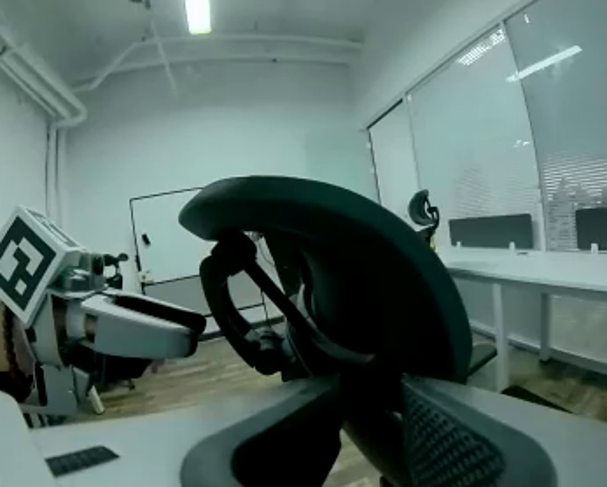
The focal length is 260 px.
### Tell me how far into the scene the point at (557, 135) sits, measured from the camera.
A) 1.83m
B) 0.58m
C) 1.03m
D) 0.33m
C

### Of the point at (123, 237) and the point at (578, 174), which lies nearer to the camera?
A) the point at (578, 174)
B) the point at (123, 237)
A

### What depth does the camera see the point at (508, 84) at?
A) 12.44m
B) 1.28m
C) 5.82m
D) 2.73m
B

